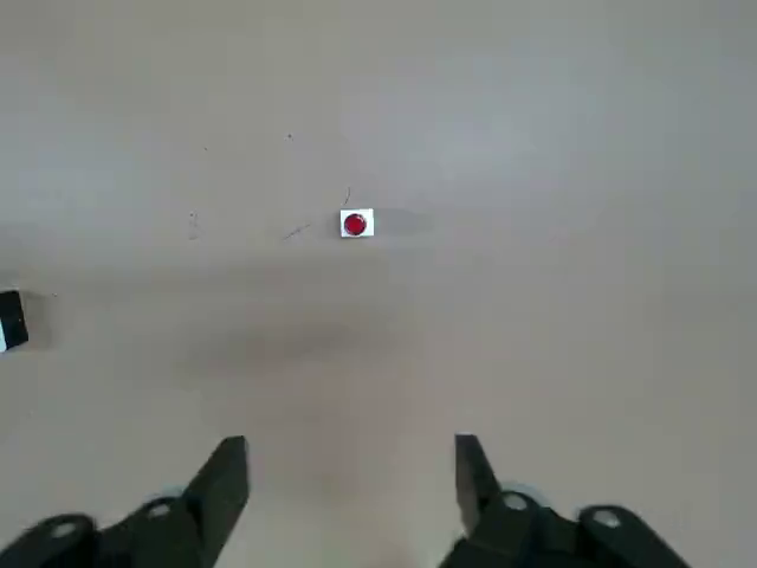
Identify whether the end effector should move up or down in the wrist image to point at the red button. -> In the camera picture, the jaws need to travel toward the red button by going up.
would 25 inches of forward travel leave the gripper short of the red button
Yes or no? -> no
